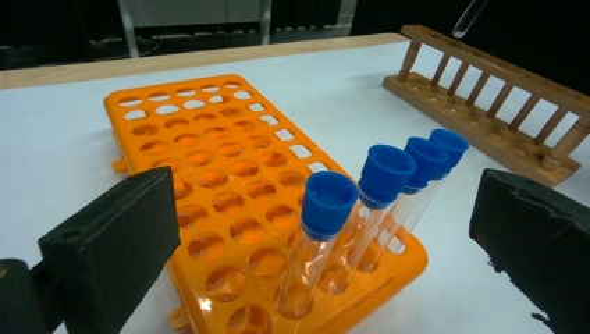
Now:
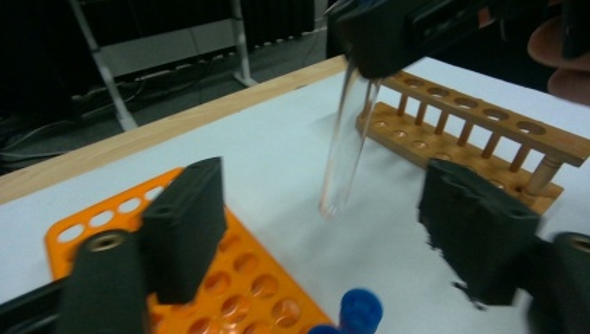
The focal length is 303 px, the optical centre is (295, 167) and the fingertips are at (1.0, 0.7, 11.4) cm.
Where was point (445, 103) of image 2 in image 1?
[489, 64]
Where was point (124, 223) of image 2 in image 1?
[182, 103]
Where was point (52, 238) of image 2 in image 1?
[112, 102]
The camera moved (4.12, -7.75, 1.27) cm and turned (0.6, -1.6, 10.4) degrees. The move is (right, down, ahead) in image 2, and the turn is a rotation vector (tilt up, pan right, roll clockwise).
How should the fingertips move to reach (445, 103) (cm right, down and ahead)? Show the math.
In image 1: (489, 64)
Lens distortion: small
Without the rotation = (489, 64) rotated by (-0.6, 1.6, -10.4) degrees = (478, 31)
Disparity in y = 31 - 103 = -72 px
Pixels from centre = 31 - 167 = -136 px
Depth = (focal length * move down - pixels from centre * move ahead) / disparity = (303 * (-7.75) - (-136) * 1.27) / (-72) = (-2348.25 - (-172.72)) / (-72) = -2175.53 / (-72) = 30.2 cm
Right of the camera: about 15.1 cm
Down from the camera: about -6.5 cm
From the fingertips = (right, down, depth) - fingertips = (15.1, -6.5, 30.2) - (1.0, 0.7, 11.4) = (14.1, -7.2, 18.8) cm
If I closed now, would that point be between the fingertips? no
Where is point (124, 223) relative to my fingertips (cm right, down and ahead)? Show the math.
In image 1: (182, 103)
Lens distortion: small
Without the rotation = (182, 103) rotated by (-0.6, 1.6, -10.4) degrees = (182, 127)
Disparity in y = 127 - 223 = -96 px
Pixels from centre = 127 - 167 = -40 px
Depth = (focal length * move down - pixels from centre * move ahead) / disparity = (303 * (-7.75) - (-40) * 1.27) / (-96) = (-2348.25 - (-50.8)) / (-96) = -2297.45 / (-96) = 23.9 cm
Right of the camera = (x - centre x) * depth / focal length = (124 - 295) * 23.9 / 303 = -13.5 cm
Down from the camera = (y - centre y) * depth / focal length = (223 - 167) * 23.9 / 303 = 4.4 cm
From the fingertips = (right, down, depth) - fingertips = (-13.5, 4.4, 23.9) - (1.0, 0.7, 11.4) = (-14.5, 3.7, 12.5) cm
If I closed now, would that point be between the fingertips? no
